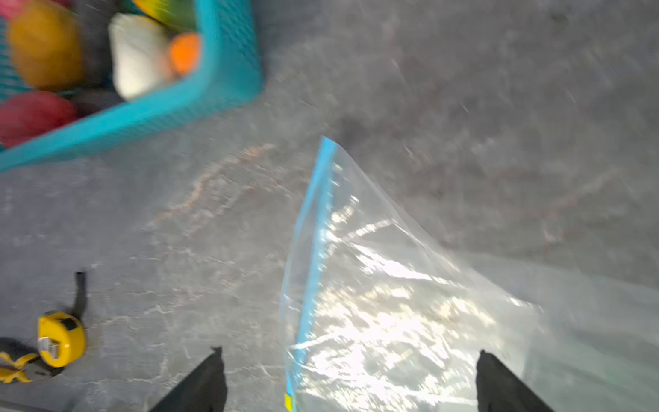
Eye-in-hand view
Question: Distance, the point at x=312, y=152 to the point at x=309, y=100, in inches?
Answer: Around 1.8 inches, point to point.

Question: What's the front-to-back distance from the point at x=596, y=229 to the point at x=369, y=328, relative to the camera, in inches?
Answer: My estimate is 2.6 inches.

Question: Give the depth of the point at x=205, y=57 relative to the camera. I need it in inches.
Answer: Approximately 6.9 inches.

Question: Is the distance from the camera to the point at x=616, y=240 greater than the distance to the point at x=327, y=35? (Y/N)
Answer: N

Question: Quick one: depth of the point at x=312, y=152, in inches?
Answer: It's 10.6 inches away.

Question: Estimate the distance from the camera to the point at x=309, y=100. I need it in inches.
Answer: Around 10.5 inches.

